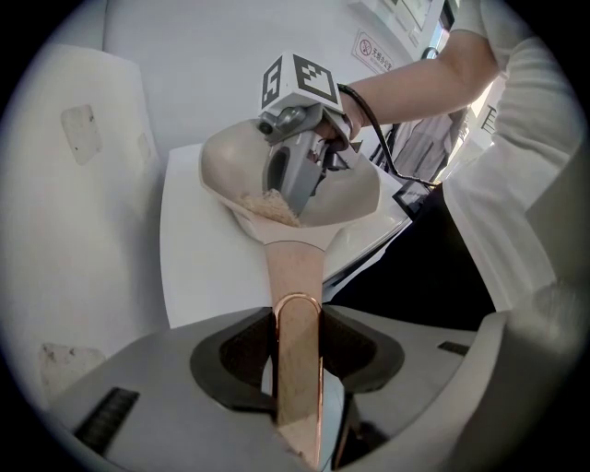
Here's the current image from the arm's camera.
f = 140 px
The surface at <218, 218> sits 171mm from the camera.
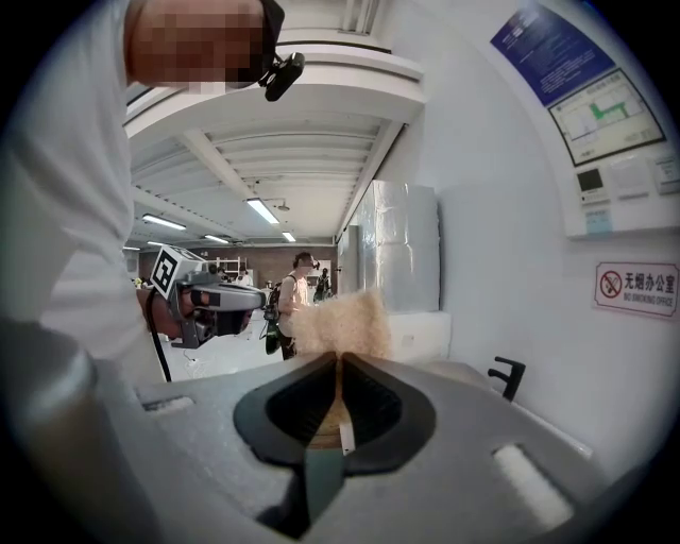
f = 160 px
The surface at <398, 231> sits 761mm from the camera.
